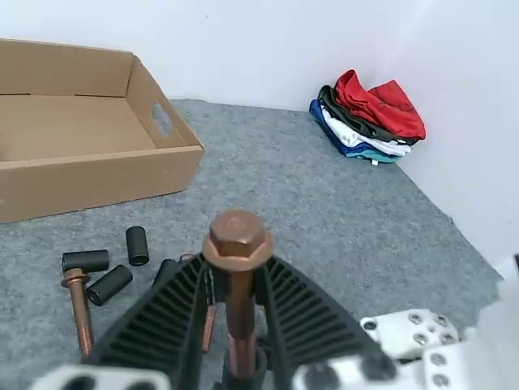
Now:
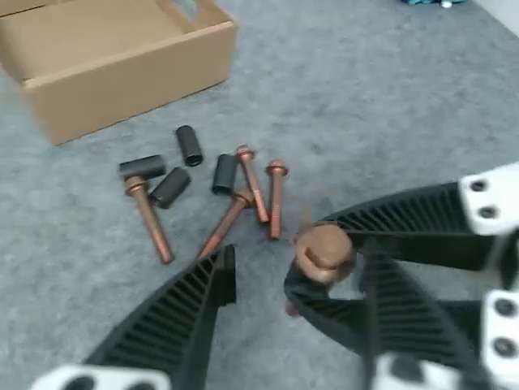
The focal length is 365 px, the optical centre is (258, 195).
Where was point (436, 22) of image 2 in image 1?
[366, 175]
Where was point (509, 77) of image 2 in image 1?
[421, 230]
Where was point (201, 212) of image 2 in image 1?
hidden
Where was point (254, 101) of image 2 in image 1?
[205, 213]
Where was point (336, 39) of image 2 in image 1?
[284, 173]
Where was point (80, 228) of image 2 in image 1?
[4, 314]
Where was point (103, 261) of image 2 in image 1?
[19, 353]
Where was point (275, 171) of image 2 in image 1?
hidden
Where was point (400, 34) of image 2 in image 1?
[336, 179]
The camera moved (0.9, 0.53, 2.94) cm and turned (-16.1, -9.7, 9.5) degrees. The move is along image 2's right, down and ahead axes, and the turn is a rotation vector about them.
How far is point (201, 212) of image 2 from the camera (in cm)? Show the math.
In image 1: hidden, so can't triangulate
Depth: about 30.1 cm
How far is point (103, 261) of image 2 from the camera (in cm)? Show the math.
In image 1: (19, 353)
Lens distortion: small
With the camera's turn undone = (19, 353) rotated by (16.1, 9.7, -9.5) degrees = (130, 260)
Disparity in x = 130 - 103 = 27 px
Pixels from centre = 130 - 258 = -128 px
Depth = (focal length * move right - pixels from centre * move ahead) / disparity = (365 * 0.9 - (-128) * 2.94) / 27 = (328.5 - (-376.32)) / 27 = 704.82 / 27 = 26.1 cm
